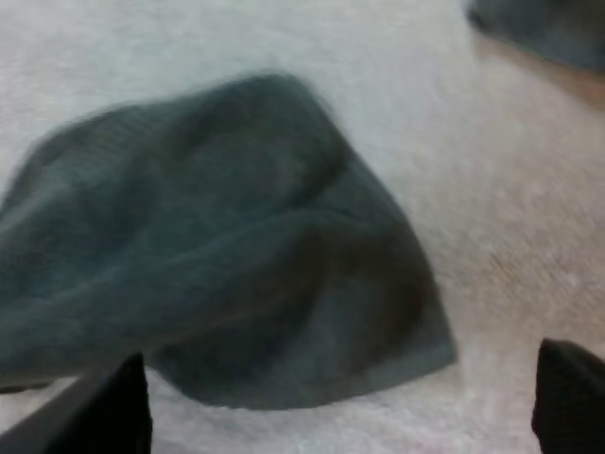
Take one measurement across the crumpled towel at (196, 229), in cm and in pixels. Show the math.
True size: about 18.6 cm
Edge pixels: (166, 100), (237, 407)
Size in pixels = sqrt((237 - 166)^2 + (407 - 100)^2) = 315 px
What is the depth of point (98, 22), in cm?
37.1
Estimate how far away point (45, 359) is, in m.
0.282
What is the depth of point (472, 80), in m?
0.319
